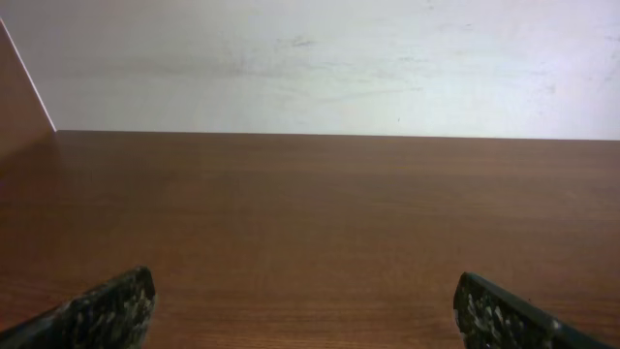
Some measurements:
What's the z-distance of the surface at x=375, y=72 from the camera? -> Around 0.56m
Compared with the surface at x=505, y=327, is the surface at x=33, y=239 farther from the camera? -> Yes
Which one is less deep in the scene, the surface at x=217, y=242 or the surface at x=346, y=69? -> The surface at x=217, y=242
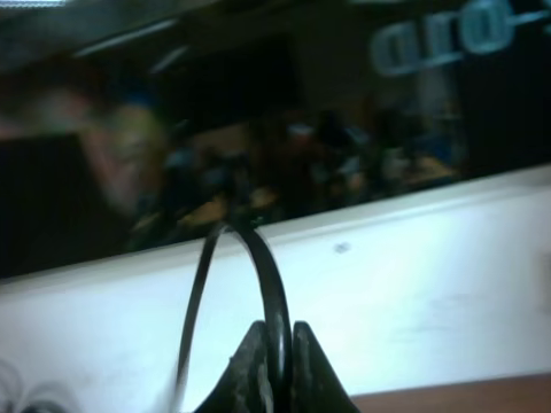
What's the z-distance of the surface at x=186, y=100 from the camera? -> Around 0.75m
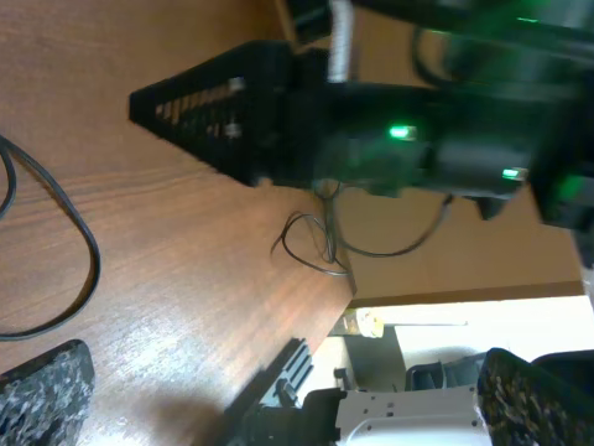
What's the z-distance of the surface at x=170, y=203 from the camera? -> Around 0.52m
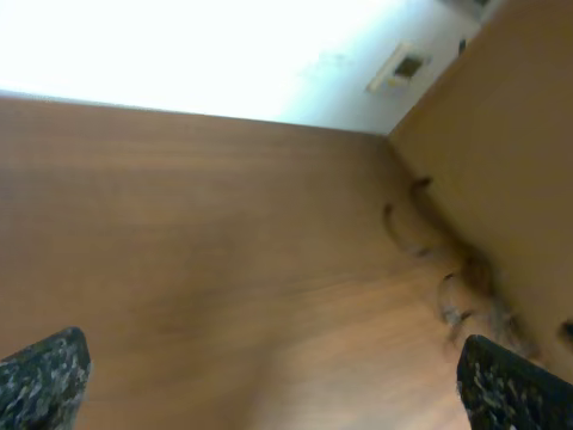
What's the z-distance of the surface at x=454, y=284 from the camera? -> Around 0.87m
